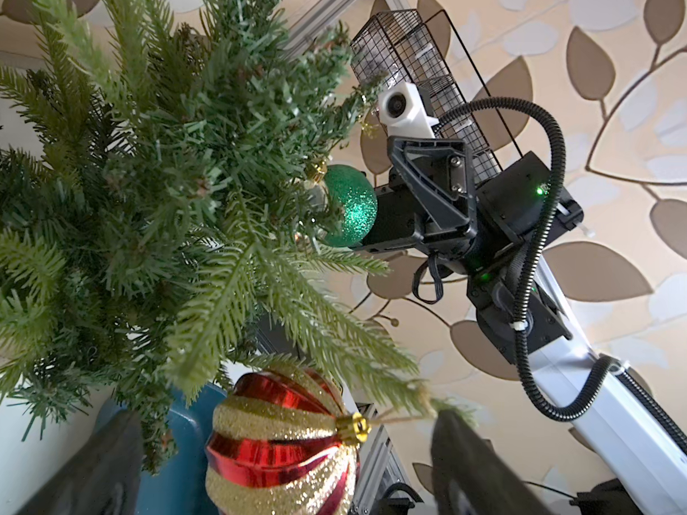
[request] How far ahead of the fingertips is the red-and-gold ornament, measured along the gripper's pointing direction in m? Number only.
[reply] 0.035
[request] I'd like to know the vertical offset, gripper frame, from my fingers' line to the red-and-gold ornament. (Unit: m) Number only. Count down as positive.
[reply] +0.064
